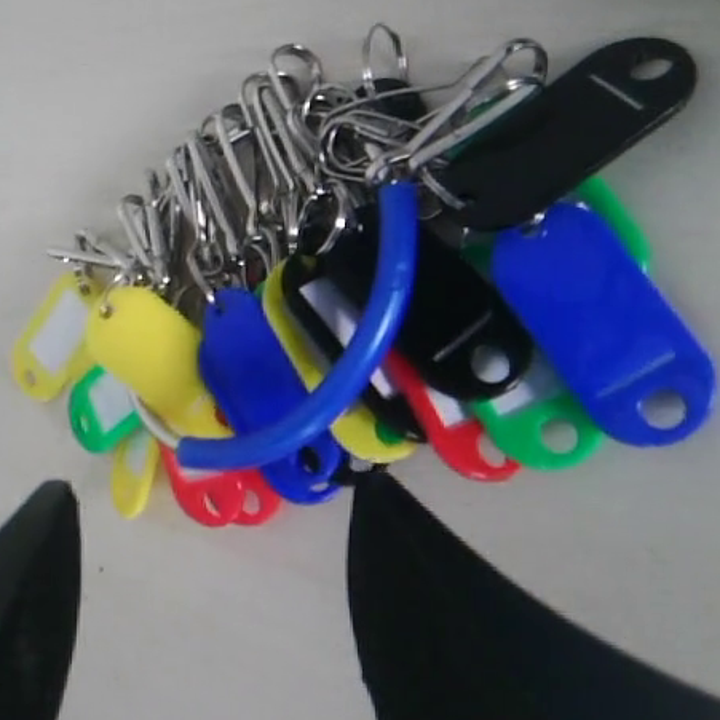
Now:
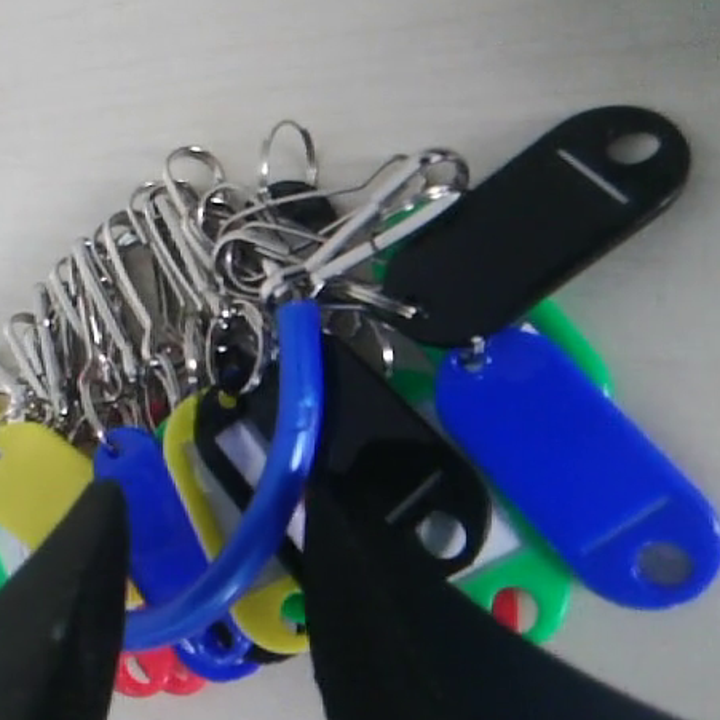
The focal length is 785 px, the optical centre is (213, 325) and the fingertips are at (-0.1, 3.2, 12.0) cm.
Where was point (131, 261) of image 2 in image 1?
[238, 152]
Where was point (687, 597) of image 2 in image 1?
[679, 438]
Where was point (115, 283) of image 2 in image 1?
[220, 168]
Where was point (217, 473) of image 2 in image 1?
[303, 322]
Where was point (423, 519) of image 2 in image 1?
[474, 352]
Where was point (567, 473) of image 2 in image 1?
[596, 330]
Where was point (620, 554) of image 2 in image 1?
[629, 400]
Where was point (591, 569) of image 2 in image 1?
[603, 411]
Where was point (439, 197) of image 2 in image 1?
[515, 88]
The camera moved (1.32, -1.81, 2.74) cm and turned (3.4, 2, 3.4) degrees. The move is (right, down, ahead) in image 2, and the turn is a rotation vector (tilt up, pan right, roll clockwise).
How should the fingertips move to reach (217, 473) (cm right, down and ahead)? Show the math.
In image 1: (303, 322)
Lens distortion: small
Without the rotation = (303, 322) rotated by (-3.4, -2, -3.4) degrees = (276, 364)
Parallax in y = 364 − 473 = -109 px
Pixels from centre = 364 − 325 = 39 px
Depth = (focal length × move down − pixels from centre × move ahead) ÷ parallax = (785 × (-1.81) − 39 × 2.74) ÷ (-109) = (-1420.85 − 106.86) ÷ (-109) = -1527.71 ÷ (-109) = 14.0 cm
Right of the camera = (x − centre x) × depth ÷ focal length = (217 − 213) × 14.0 ÷ 785 = 0.1 cm
Down from the camera = (y − centre y) × depth ÷ focal length = (473 − 325) × 14.0 ÷ 785 = 2.6 cm
From the fingertips = (right, down, depth) − fingertips = (0.1, 2.6, 14.0) − (-0.1, 3.2, 12.0) = (0.2, -0.6, 2.0) cm
Between the fingers? no
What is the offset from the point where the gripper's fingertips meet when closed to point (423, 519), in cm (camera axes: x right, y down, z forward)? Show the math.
In image 1: (474, 352)
Lens distortion: small
Without the rotation = (474, 352) rotated by (-3.4, -2, -3.4) degrees = (447, 384)
Parallax in y = 384 − 519 = -135 px
Pixels from centre = 384 − 325 = 59 px
Depth = (focal length × move down − pixels from centre × move ahead) ÷ parallax = (785 × (-1.81) − 59 × 2.74) ÷ (-135) = (-1420.85 − 161.66) ÷ (-135) = -1582.51 ÷ (-135) = 11.7 cm
Right of the camera = (x − centre x) × depth ÷ focal length = (423 − 213) × 11.7 ÷ 785 = 3.1 cm
Down from the camera = (y − centre y) × depth ÷ focal length = (519 − 325) × 11.7 ÷ 785 = 2.9 cm
From the fingertips = (right, down, depth) − fingertips = (3.1, 2.9, 11.7) − (-0.1, 3.2, 12.0) = (3.2, -0.3, -0.3) cm
Between the fingers? maybe
